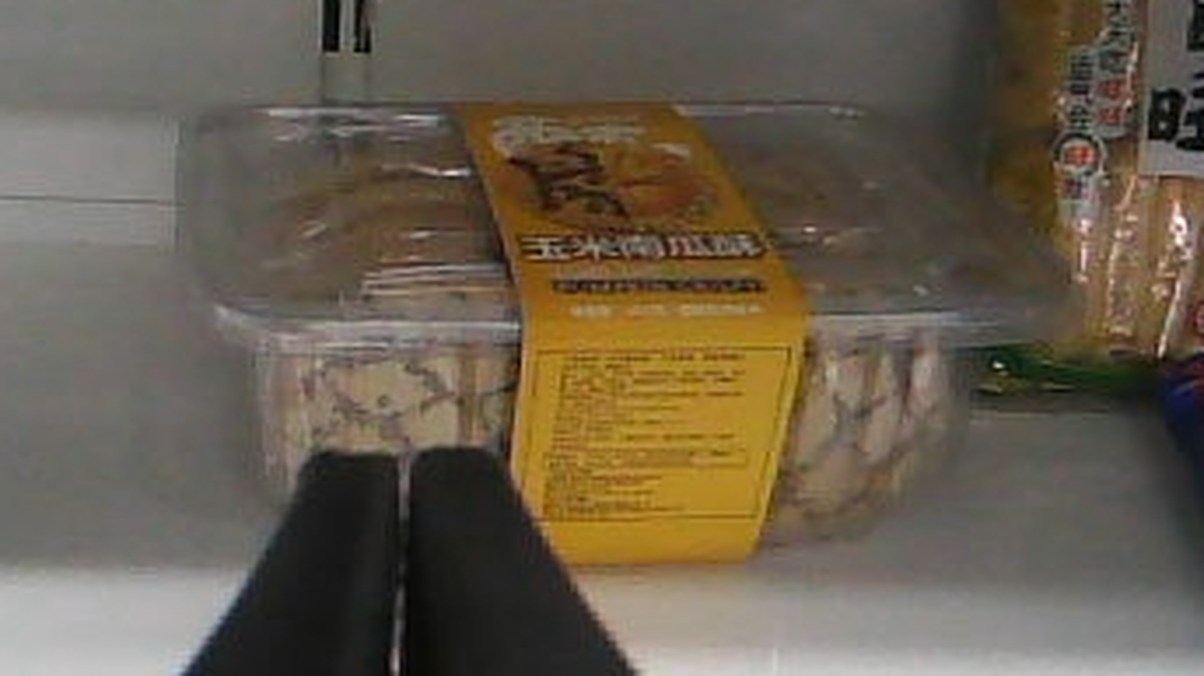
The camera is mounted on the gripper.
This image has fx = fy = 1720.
The yellow label seen at (663, 341) is approximately 2.9 inches in width.
